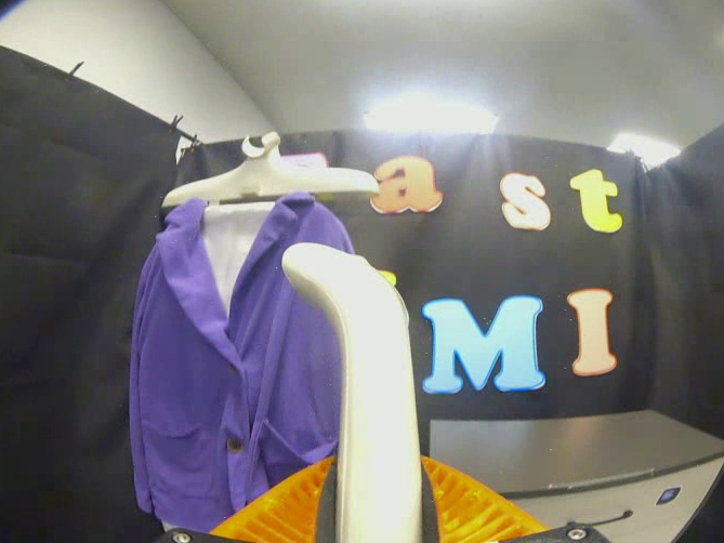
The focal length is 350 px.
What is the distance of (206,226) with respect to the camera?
0.507 m

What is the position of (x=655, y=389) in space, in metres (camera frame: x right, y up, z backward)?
(0.898, -0.387, -0.749)

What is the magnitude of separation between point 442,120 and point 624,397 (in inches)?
141.39

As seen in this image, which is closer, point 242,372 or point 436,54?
point 242,372

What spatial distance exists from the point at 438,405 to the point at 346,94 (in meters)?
3.611

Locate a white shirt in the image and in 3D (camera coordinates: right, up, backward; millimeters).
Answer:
(228, 250), at (-193, 38, -491)

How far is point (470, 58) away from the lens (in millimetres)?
2477

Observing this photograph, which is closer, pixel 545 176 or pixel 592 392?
pixel 592 392

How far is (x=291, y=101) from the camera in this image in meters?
3.558

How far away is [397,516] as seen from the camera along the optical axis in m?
0.087

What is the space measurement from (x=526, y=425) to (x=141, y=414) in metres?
0.659

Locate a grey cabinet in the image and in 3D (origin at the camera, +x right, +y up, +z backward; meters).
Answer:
(594, 476), at (0.299, -0.293, -0.306)

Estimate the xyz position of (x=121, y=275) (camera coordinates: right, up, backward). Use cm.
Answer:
(-75.9, 0.8, -93.9)

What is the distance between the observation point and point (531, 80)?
2549mm

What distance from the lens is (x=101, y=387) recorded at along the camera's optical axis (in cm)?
75.6

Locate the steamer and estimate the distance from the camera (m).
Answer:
[367, 411], 0.123 m

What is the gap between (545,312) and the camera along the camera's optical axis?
0.937m

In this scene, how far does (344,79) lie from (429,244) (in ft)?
9.790

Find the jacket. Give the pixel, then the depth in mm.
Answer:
[215, 380], 415 mm

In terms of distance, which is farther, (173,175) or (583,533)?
(173,175)

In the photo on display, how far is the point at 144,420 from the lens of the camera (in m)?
0.408

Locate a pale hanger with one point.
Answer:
(271,183)
